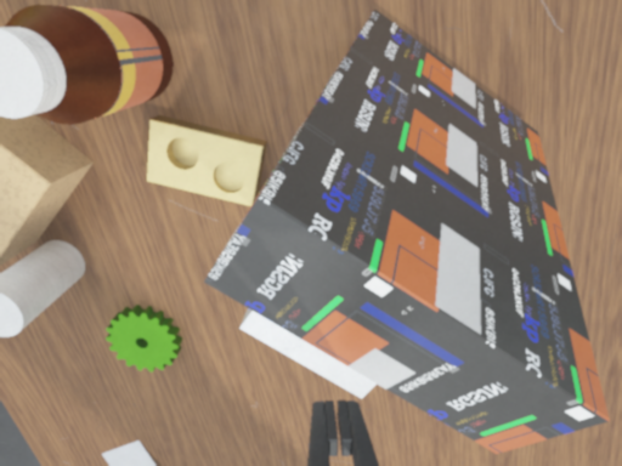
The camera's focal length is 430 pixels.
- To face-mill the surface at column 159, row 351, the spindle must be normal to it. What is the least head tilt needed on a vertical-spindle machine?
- 0°.
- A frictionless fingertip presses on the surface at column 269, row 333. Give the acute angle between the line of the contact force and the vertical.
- 0°.
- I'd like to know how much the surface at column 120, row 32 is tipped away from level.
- 90°.
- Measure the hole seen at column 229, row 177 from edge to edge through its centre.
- 1.9cm.
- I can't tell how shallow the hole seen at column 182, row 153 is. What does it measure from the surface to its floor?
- 0.9cm.
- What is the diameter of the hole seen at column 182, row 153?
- 1.9cm.
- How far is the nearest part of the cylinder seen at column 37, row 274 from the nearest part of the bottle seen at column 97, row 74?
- 11.1cm.
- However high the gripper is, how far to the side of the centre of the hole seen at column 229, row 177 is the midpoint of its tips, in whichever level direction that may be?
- 7.0cm.
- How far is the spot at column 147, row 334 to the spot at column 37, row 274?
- 8.3cm.
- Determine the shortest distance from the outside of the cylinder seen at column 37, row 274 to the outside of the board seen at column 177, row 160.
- 8.4cm.
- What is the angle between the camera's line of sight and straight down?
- 25°.
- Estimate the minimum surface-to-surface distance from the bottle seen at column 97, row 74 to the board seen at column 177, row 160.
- 0.9cm.
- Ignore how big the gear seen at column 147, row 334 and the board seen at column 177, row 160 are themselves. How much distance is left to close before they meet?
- 9.9cm.
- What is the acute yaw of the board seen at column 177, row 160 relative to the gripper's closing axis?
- 12°.
